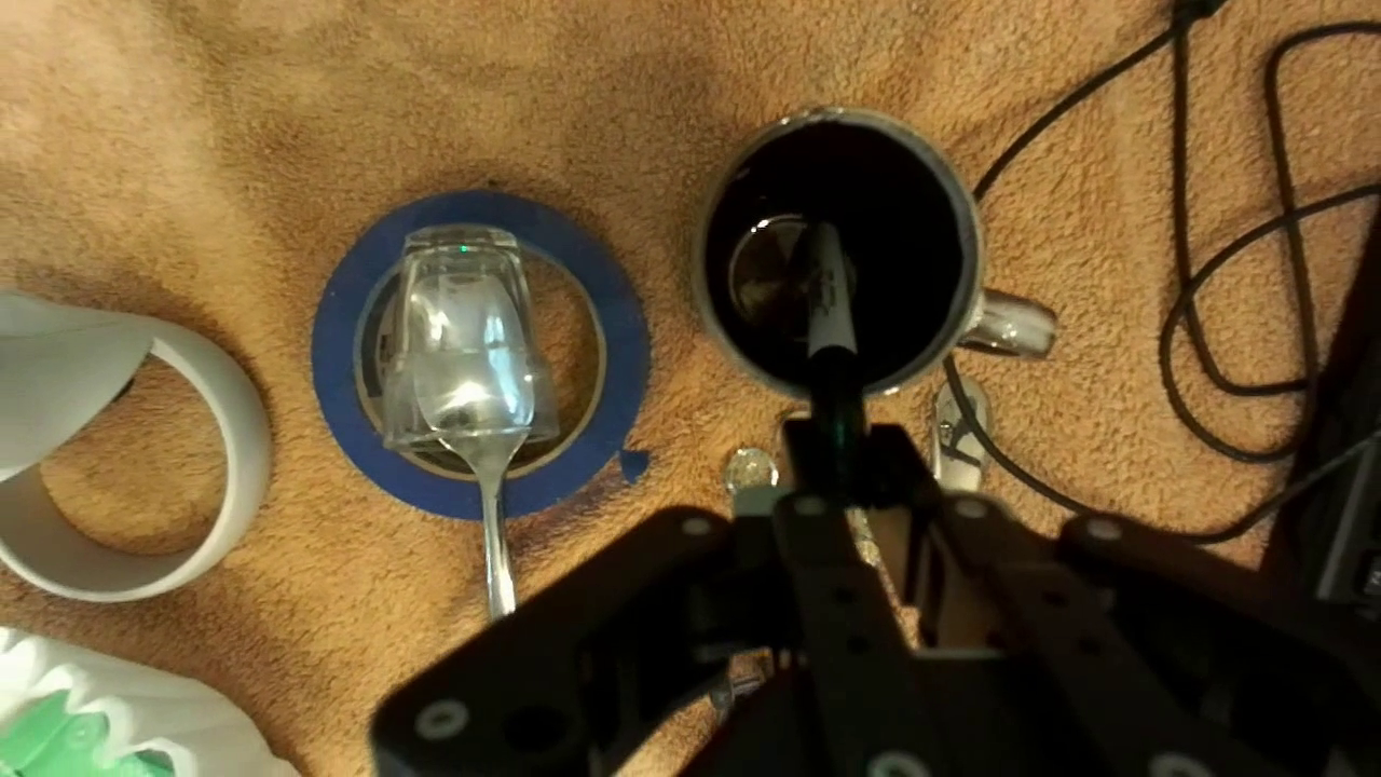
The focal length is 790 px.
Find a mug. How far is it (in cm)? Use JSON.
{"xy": [836, 165], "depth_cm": 22.5}
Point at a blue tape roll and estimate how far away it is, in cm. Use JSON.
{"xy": [544, 230], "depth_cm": 25.5}
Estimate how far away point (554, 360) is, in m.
0.278
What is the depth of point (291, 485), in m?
0.281
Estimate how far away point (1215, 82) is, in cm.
27.9
